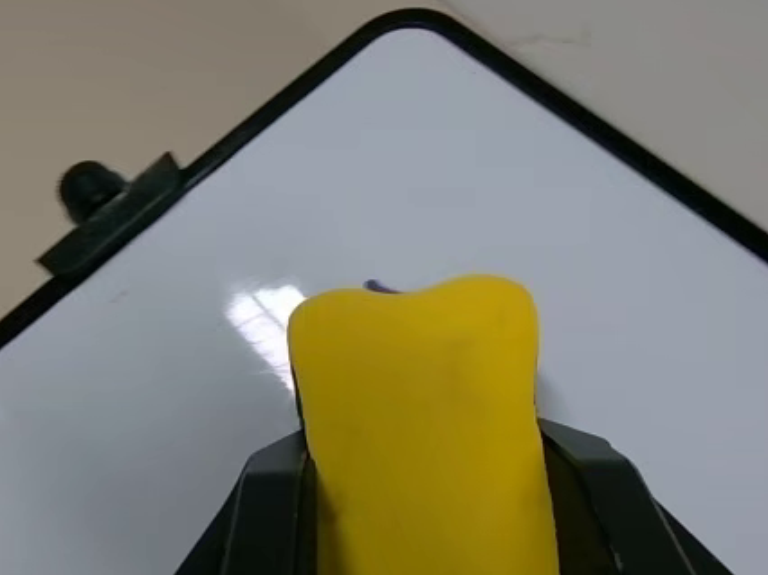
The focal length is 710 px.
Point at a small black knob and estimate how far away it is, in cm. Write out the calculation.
Position in the image: (91, 186)
Edges: (64, 205), (108, 170)
Size in the image = √((108 − 64)² + (205 − 170)²) = 56 px
Real size ≈ 1.1 cm
Distance = focal length × real size ÷ size in the image = 710 × 1.1 ÷ 56 = 13.9 cm
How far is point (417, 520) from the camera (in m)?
0.085
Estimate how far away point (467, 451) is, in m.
0.089
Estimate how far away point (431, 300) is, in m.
0.099
